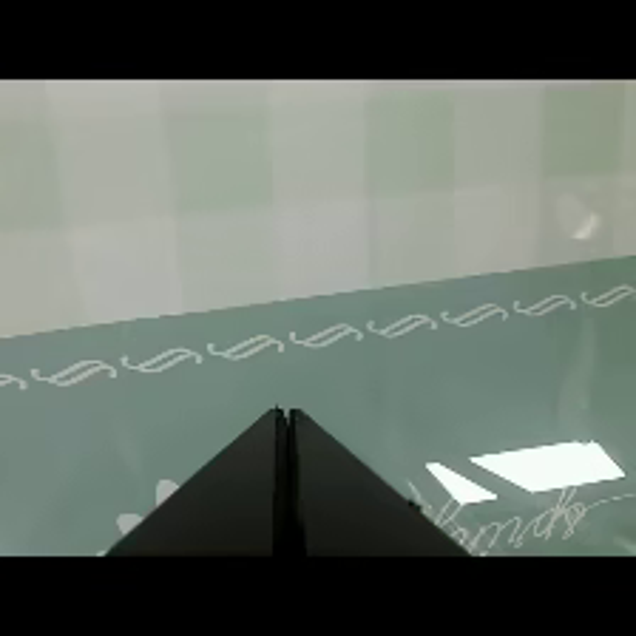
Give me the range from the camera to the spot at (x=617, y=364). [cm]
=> 33.2 centimeters
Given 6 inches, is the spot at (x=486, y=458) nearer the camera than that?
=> No
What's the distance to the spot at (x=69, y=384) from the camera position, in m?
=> 0.270 meters
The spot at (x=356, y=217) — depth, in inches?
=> 11.0 inches
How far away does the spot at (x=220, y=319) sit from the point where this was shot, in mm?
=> 277 millimeters
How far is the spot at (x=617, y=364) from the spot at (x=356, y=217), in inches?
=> 6.1 inches
